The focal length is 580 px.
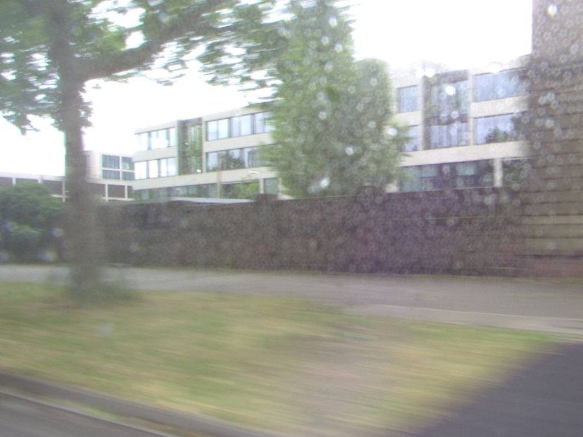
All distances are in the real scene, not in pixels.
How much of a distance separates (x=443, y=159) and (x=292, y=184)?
80.5ft

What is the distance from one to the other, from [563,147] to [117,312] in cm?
1076

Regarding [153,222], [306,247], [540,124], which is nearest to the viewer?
[540,124]

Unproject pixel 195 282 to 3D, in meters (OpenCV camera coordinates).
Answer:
(-2.53, 1.67, 16.48)

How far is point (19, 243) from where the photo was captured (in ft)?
107

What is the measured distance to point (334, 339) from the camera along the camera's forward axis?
7647 mm

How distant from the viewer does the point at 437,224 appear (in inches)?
645

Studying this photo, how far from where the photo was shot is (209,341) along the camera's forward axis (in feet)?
25.9

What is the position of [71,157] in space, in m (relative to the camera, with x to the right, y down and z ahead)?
(-4.14, -1.11, 12.30)

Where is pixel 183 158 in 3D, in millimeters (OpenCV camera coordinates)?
(-13669, -7455, 80964)

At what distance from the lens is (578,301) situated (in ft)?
32.9

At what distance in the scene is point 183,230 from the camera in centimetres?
2423

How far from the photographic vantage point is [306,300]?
11666 mm

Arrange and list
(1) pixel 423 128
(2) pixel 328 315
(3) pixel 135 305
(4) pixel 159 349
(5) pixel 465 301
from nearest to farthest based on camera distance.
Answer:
1. (4) pixel 159 349
2. (2) pixel 328 315
3. (5) pixel 465 301
4. (3) pixel 135 305
5. (1) pixel 423 128

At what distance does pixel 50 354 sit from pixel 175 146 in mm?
75532

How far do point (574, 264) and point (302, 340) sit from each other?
908 cm

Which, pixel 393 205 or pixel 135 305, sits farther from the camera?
pixel 393 205

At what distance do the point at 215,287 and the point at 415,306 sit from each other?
20.2ft

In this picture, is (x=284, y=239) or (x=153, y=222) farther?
(x=153, y=222)

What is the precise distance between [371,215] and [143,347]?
11075mm

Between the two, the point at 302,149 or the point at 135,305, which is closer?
the point at 135,305

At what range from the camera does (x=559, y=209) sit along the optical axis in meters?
13.9

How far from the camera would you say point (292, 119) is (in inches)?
1331
